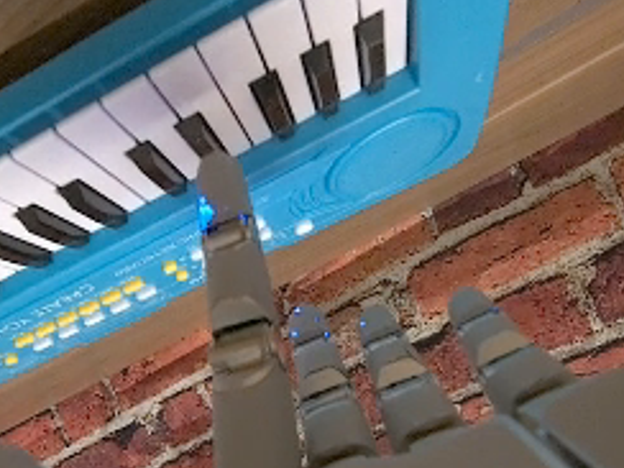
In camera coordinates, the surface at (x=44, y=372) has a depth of 0.558 m.
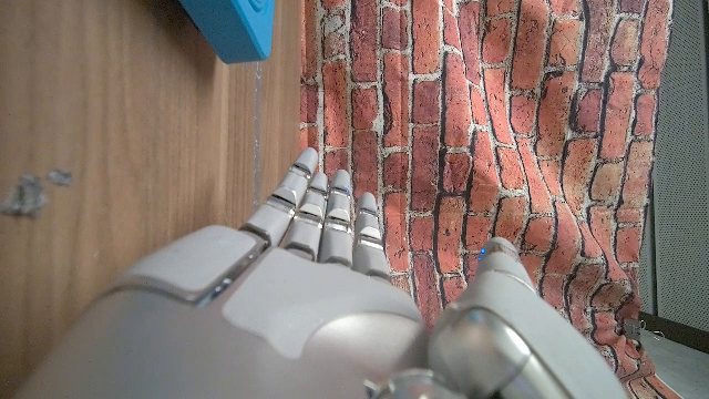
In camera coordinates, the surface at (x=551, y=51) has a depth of 0.559 m.
